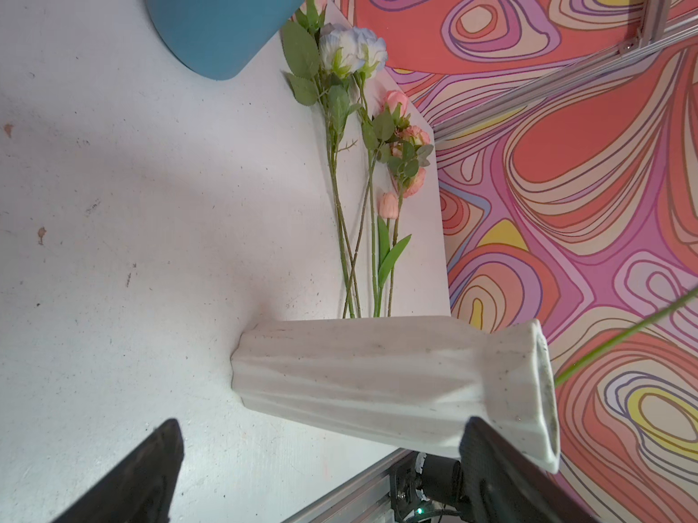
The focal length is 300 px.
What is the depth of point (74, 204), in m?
0.209
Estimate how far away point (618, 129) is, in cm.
64.3
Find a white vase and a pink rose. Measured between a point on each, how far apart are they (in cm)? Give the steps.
White vase: at (390, 381), depth ≈ 17.7 cm
Pink rose: at (387, 207), depth ≈ 53.2 cm
Gap across the image ≈ 17.7 cm
Depth gap = 53.2 - 17.7 = 35.5 cm
Straight-line distance = sqrt(gap across the image^2 + depth gap^2) = sqrt(17.7^2 + 35.5^2) = 39.7 cm
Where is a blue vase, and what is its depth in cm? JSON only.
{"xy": [213, 32], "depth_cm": 25.6}
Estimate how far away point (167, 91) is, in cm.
27.2
